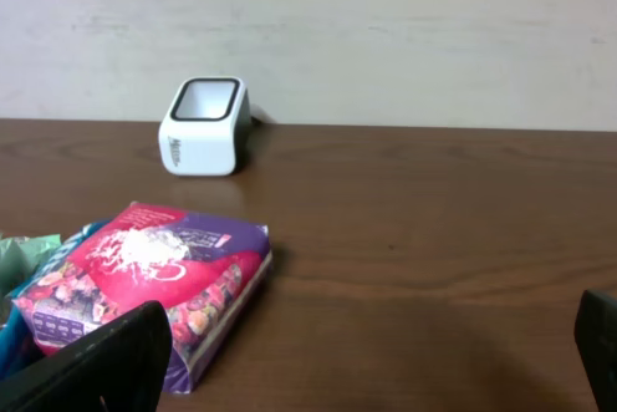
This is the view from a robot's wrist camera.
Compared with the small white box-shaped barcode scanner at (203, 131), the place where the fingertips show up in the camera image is lower.
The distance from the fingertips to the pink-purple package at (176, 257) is 21.5 cm.
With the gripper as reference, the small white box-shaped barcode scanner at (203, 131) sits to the left.
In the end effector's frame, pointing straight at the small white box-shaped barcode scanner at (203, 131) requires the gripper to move down.
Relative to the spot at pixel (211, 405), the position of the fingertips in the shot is higher.
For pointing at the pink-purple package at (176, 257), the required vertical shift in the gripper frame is down.
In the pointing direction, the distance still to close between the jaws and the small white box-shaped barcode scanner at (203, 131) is 37.1 cm.
